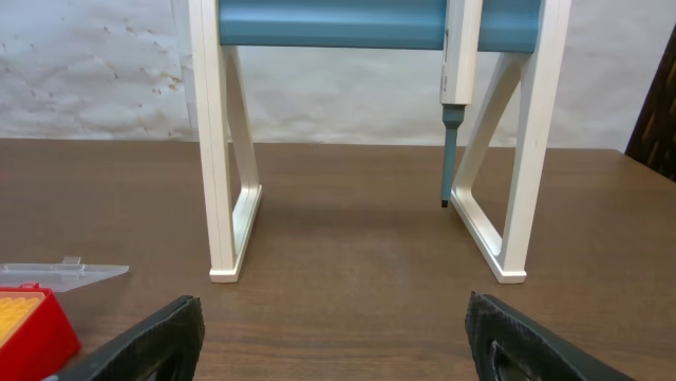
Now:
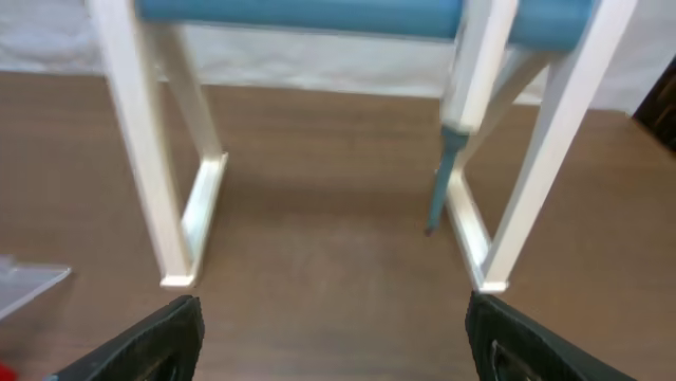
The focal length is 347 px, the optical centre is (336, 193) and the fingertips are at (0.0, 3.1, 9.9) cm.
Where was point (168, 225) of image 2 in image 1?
[224, 217]
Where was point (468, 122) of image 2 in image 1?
[463, 96]
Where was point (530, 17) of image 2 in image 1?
[493, 28]
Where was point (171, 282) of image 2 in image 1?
[219, 272]
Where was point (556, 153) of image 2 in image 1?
[538, 143]
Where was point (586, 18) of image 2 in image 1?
[537, 27]
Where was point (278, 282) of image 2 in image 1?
[312, 277]
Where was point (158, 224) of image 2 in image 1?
[215, 216]
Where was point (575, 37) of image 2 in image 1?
[532, 41]
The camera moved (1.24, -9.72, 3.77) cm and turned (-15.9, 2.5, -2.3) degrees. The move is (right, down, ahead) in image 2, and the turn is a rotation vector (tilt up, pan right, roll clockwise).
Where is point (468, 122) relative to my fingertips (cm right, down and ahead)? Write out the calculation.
Match in image 1: (463, 96)
Lens distortion: small
With the camera's turn undone = (463, 96) rotated by (15.9, -2.5, 2.3) degrees = (467, -11)
Disparity in y = -11 - 122 = -133 px
Pixels from centre = -11 - 193 = -204 px
Depth = (focal length * move down - pixels from centre * move ahead) / disparity = (347 * (-9.72) - (-204) * 3.77) / (-133) = (-3372.84 - (-769.08)) / (-133) = -2603.76 / (-133) = 19.6 cm
Right of the camera = (x - centre x) * depth / focal length = (468 - 336) * 19.6 / 347 = 7.5 cm
Down from the camera = (y - centre y) * depth / focal length = (122 - 193) * 19.6 / 347 = -4.0 cm
From the fingertips = (right, down, depth) - fingertips = (7.5, -4.0, 19.6) - (0.0, 3.1, 9.9) = (7.5, -7.1, 9.7) cm
Would closing now pinch that exact spot? no
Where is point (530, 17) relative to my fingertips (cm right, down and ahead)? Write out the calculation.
Match in image 1: (493, 28)
Lens distortion: small
With the camera's turn undone = (493, 28) rotated by (15.9, -2.5, 2.3) degrees = (513, -98)
Disparity in y = -98 - 17 = -115 px
Pixels from centre = -98 - 193 = -291 px
Depth = (focal length * move down - pixels from centre * move ahead) / disparity = (347 * (-9.72) - (-291) * 3.77) / (-115) = (-3372.84 - (-1097.07)) / (-115) = -2275.77 / (-115) = 19.8 cm
Right of the camera ≈ 11.3 cm
Down from the camera ≈ -10.2 cm
From the fingertips = (right, down, depth) - fingertips = (11.3, -10.2, 19.8) - (0.0, 3.1, 9.9) = (11.3, -13.3, 9.9) cm
Would closing now pinch that exact spot? no
